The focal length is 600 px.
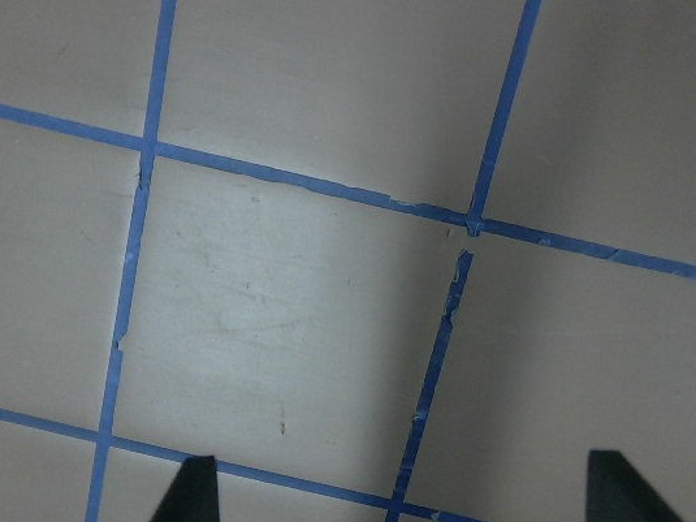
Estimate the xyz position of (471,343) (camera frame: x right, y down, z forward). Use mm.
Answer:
(93, 62, 454)

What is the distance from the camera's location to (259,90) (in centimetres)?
41.7

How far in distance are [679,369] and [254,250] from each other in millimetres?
330

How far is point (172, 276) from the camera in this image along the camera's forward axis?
1.488 feet

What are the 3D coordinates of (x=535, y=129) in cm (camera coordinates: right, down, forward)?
(13.0, -9.1, 41.4)

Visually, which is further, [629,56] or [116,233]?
[116,233]

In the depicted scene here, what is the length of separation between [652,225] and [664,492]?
0.710 feet

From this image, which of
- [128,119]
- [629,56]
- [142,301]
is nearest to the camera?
[629,56]

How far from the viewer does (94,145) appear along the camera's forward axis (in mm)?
433

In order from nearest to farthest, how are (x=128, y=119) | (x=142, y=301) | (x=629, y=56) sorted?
(x=629, y=56)
(x=128, y=119)
(x=142, y=301)

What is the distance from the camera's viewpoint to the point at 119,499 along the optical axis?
502mm

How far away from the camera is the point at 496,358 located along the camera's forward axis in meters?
0.456

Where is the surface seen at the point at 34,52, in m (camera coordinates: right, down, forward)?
(-0.220, -0.146, 0.419)

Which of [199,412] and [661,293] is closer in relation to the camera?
[661,293]

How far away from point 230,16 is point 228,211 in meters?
0.135

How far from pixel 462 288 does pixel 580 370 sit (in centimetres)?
11.1

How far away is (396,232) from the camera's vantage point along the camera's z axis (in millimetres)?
437

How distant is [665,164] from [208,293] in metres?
0.341

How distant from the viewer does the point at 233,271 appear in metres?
0.450

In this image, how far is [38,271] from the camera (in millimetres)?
458

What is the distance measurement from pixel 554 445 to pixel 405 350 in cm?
14.1

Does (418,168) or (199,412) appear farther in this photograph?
(199,412)

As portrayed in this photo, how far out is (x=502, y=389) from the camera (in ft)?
1.515
